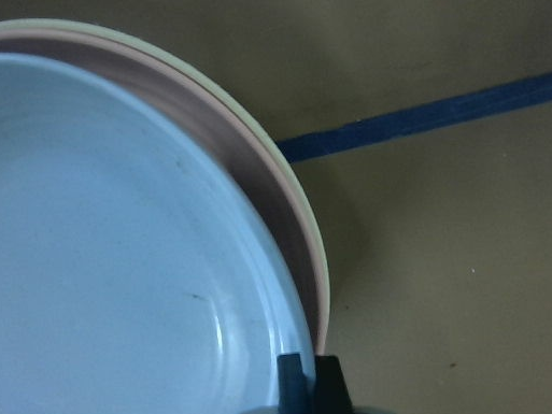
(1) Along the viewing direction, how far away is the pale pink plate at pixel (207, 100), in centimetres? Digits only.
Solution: 16.1
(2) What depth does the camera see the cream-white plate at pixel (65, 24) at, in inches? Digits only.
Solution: 6.3
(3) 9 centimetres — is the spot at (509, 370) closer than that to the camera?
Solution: Nope
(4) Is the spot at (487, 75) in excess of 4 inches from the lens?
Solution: Yep
